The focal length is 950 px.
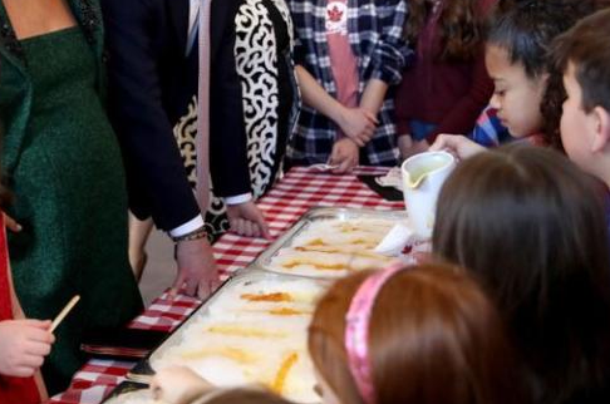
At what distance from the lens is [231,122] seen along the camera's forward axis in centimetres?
244

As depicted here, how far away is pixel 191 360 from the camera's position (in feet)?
4.72

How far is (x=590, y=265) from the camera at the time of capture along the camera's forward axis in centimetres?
113

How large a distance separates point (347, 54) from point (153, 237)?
1995 mm

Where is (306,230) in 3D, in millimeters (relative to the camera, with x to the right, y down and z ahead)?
(3, 61, 2099)

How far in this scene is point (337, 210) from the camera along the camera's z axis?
7.24ft

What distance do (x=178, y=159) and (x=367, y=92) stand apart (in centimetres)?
110

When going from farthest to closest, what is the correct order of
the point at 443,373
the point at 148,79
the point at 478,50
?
the point at 478,50 > the point at 148,79 > the point at 443,373

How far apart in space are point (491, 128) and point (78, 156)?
1015mm

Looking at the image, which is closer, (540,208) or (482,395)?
(482,395)

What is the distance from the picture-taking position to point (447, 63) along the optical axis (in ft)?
9.79

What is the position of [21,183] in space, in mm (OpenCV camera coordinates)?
(-526, -33, 1735)

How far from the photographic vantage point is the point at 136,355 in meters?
1.51

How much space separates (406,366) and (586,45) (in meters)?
0.73

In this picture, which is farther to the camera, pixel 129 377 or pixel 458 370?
pixel 129 377

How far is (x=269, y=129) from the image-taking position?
2727 mm

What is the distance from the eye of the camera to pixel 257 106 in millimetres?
2698

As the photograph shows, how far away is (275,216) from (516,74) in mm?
683

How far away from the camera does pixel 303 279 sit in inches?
69.3

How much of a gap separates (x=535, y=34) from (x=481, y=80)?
96cm

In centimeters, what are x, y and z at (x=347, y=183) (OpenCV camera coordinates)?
(11, -5, 265)

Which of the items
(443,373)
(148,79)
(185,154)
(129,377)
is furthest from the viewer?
(185,154)

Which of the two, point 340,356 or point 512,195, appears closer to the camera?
point 340,356
